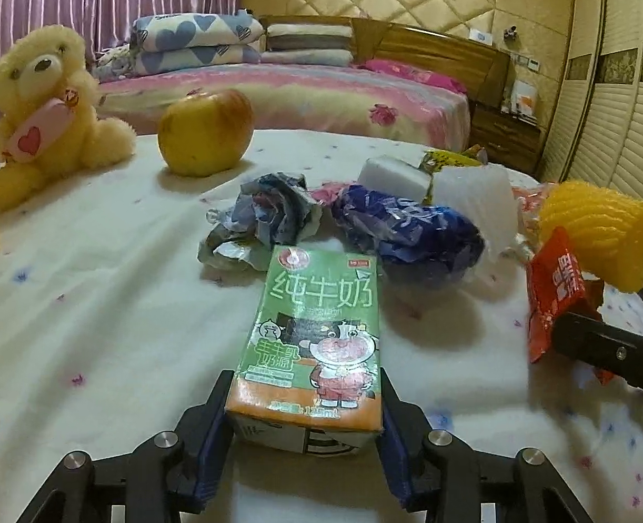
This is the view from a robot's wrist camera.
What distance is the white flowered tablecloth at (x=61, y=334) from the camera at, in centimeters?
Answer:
From the viewpoint of this photo, the white flowered tablecloth at (x=61, y=334) is 12.7 centimeters away.
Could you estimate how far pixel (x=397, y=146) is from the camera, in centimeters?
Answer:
Pixel (x=397, y=146) sits 41.2 centimeters from the camera.
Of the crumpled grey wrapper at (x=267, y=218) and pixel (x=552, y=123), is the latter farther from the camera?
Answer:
yep
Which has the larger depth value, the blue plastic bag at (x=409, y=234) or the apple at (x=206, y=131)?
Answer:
Of the blue plastic bag at (x=409, y=234) and the apple at (x=206, y=131), the one with the larger depth is the apple.
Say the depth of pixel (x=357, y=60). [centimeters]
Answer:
Pixel (x=357, y=60) lies at roughly 231.1 centimeters from the camera.
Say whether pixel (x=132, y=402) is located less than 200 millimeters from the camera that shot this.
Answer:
yep
